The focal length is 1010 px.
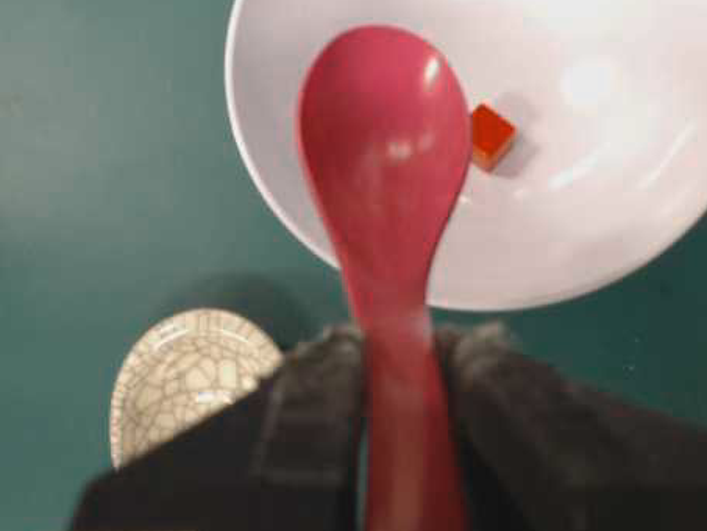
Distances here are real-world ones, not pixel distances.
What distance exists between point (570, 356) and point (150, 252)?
15.3 centimetres

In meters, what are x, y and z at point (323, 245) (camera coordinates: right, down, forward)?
(-0.009, -0.006, 0.292)

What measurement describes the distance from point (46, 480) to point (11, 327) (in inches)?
2.28

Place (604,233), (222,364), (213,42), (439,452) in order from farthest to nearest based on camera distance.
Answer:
1. (213,42)
2. (222,364)
3. (604,233)
4. (439,452)

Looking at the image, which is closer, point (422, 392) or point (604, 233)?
point (422, 392)

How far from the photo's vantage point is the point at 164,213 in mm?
371

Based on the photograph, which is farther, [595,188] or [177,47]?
[177,47]

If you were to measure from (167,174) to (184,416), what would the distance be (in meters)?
0.091

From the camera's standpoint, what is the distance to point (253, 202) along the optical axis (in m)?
0.368

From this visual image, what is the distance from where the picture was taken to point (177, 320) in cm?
33.2

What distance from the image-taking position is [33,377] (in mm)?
363

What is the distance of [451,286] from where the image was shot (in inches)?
11.57

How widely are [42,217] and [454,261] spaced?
0.161m

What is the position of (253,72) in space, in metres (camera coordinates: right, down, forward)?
(-0.031, -0.060, 0.316)

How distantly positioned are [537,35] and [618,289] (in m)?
0.093

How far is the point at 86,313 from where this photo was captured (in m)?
0.366

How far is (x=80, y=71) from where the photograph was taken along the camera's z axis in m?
0.389

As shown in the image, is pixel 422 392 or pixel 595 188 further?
pixel 595 188

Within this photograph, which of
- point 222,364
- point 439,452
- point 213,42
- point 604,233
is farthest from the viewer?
point 213,42

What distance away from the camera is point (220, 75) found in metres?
0.381

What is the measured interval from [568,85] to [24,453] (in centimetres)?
23.1

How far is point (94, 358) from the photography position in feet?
1.187

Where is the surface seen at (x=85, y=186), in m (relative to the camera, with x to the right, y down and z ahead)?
(-0.100, -0.030, 0.377)
